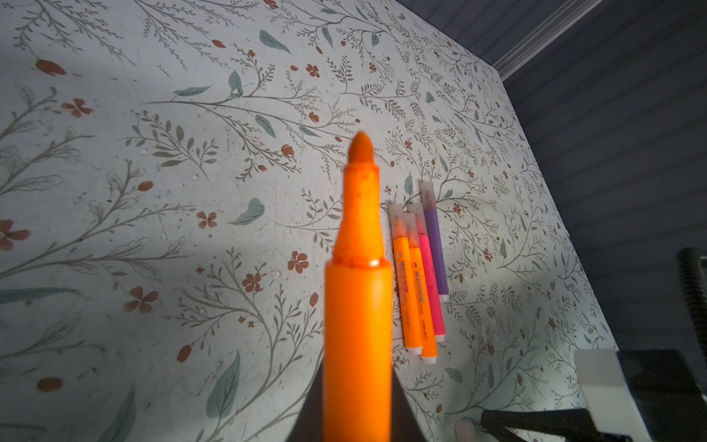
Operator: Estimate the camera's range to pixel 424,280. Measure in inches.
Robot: The camera is 9.5 in from pixel 424,280.
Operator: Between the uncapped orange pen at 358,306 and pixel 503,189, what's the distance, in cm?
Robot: The distance is about 48.5 cm.
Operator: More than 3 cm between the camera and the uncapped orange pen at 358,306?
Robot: yes
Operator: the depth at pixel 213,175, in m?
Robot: It's 0.178 m away.
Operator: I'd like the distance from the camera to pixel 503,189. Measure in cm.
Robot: Depth: 44.8 cm.
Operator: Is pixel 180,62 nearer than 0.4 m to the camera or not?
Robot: yes
